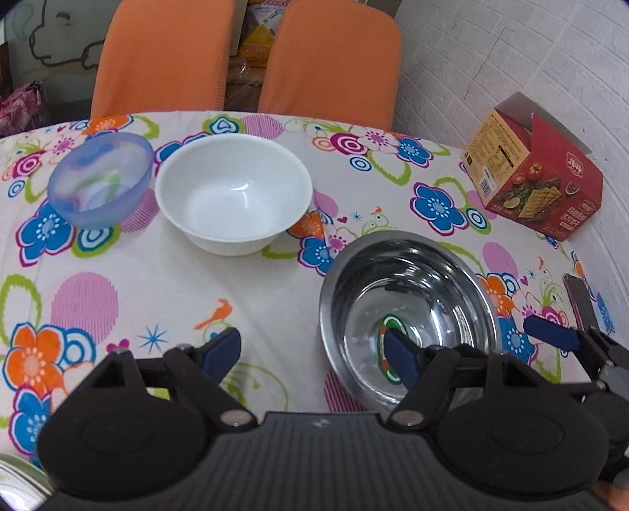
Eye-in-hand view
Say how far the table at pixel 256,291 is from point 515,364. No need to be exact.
~172 mm
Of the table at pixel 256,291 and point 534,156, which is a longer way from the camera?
point 534,156
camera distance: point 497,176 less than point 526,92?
yep
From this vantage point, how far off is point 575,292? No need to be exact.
~324 mm
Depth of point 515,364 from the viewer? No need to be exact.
~79 mm
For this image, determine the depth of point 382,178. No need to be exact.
~327 mm
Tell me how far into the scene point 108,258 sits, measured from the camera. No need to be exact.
~182 mm
